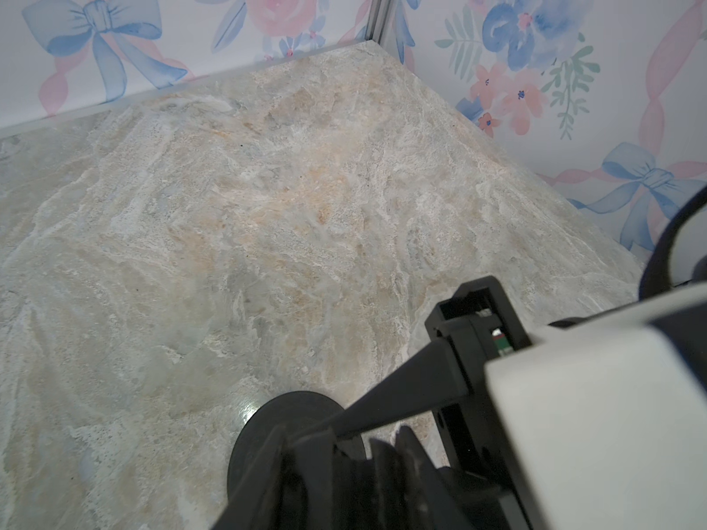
In camera coordinates, the spot at pixel (x=115, y=282) has a depth of 279 mm.
In camera coordinates, the spot at pixel (x=51, y=449) has a depth of 212 mm.
In camera coordinates, the spot at pixel (x=276, y=27) has a depth of 507 mm.
In camera coordinates, the spot at pixel (x=146, y=47) has a depth of 399 mm.
In camera coordinates, the spot at pixel (x=164, y=153) has a depth of 365 mm.
